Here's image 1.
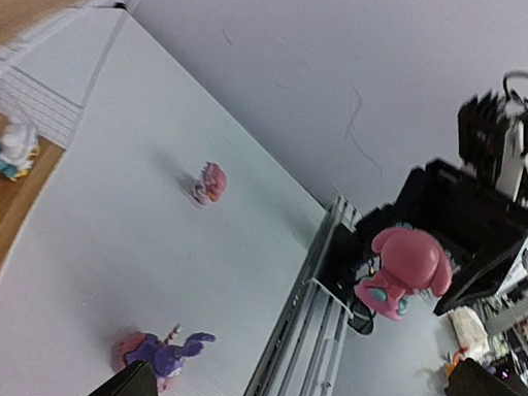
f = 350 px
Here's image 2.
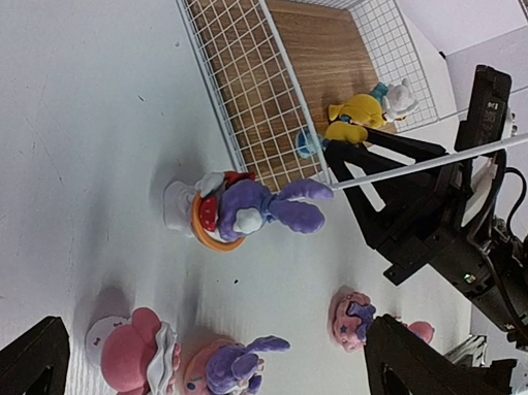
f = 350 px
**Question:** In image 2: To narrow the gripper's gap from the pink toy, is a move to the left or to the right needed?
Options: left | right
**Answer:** left

